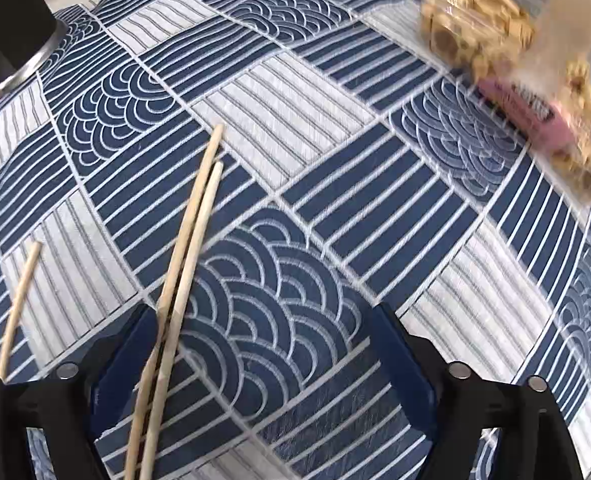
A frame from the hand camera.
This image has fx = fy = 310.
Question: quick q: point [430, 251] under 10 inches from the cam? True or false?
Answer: true

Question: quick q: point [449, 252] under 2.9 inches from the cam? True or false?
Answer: false

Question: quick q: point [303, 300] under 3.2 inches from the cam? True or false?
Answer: false

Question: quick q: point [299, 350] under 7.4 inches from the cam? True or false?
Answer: true

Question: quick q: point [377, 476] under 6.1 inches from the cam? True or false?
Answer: true

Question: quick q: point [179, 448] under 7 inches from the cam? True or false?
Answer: true

